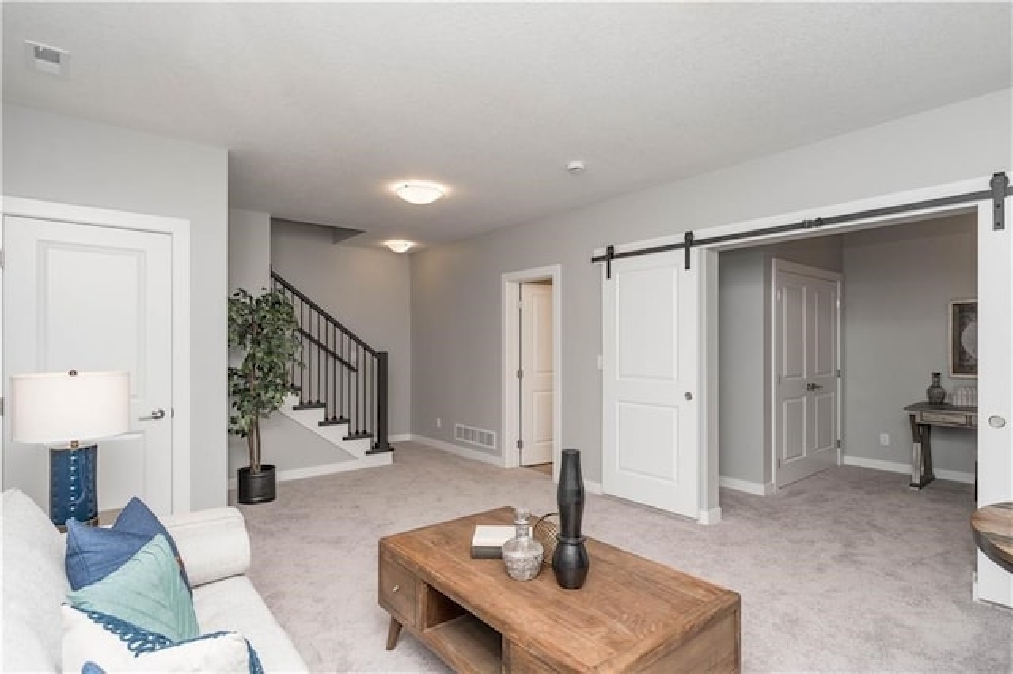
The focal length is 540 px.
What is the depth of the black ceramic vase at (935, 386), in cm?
516.2
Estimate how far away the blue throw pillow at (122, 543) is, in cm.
148.2
